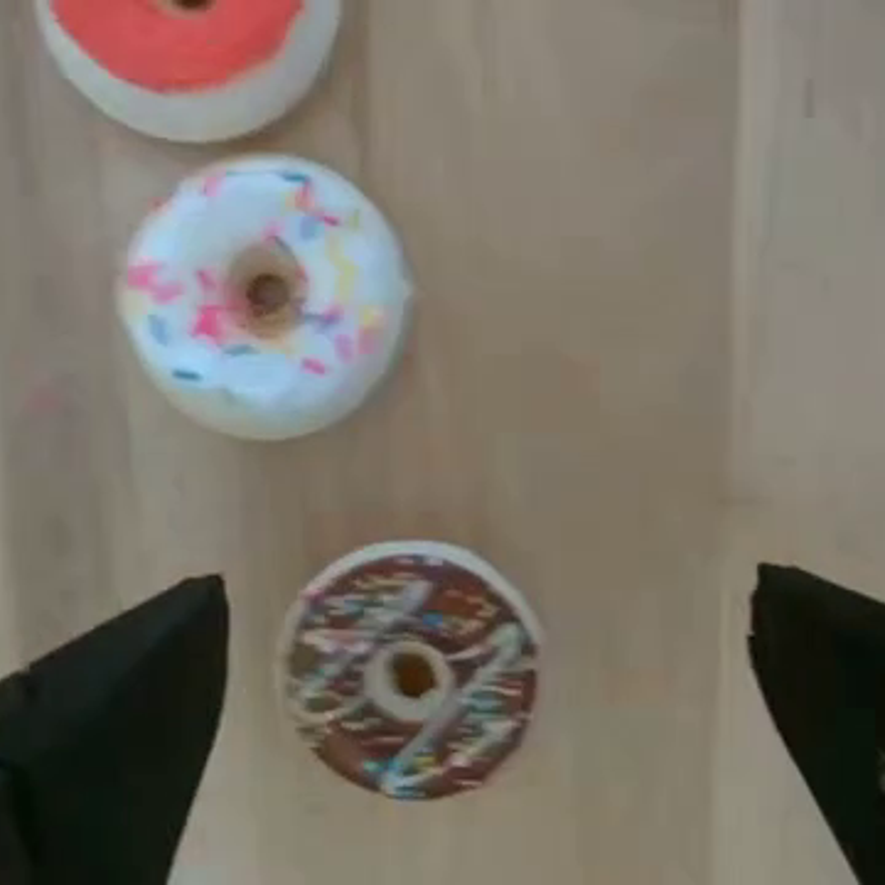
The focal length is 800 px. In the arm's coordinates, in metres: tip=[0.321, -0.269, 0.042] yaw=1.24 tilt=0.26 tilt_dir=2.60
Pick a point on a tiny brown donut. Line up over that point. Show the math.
Tiny brown donut: pixel (409, 669)
Spot straight below the gripper: (455, 536)
Error right in the picture ≈ -0.009 m
Error up in the picture ≈ -0.024 m
Picture right, in the arm's axes = (cos(yaw), sin(yaw)) = (cos(1.24), sin(1.24)) = (0.325, 0.946)
Picture up, in the arm's axes = (-sin(yaw), cos(yaw)) = (-0.946, 0.325)
Move = error right × picture right + error up × picture up = -0.009 × (0.325, 0.946) + (-0.024) × (-0.946, 0.325) = (0.020, -0.016) m
Target = tip + move = (0.321, -0.269) + (0.020, -0.016) = (0.341, -0.285) m
Distance to move = √(0.020² + (-0.016)²) = 0.026 m
Lined up before the move (within 0.02 m)? 0.026 ≥ 0.02, so no
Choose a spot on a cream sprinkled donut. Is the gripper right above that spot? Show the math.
Cream sprinkled donut: pixel (266, 293)
Spot straight below the gripper: (455, 536)
Error right in the picture ≈ -0.033 m
Error up in the picture ≈ 0.044 m
Picture right, in the arm's axes = (cos(yaw), sin(yaw)) = (cos(1.24), sin(1.24)) = (0.325, 0.946)
Picture up, in the arm's axes = (-sin(yaw), cos(yaw)) = (-0.946, 0.325)
Move = error right × picture right + error up × picture up = -0.033 × (0.325, 0.946) + 0.044 × (-0.946, 0.325) = (-0.052, -0.017) m
Target = tip + move = (0.321, -0.269) + (-0.052, -0.017) = (0.269, -0.286) m
Distance to move = √((-0.052)² + (-0.017)²) = 0.055 m
Lined up (within 0.02 m)? 0.055 ≥ 0.02, so no
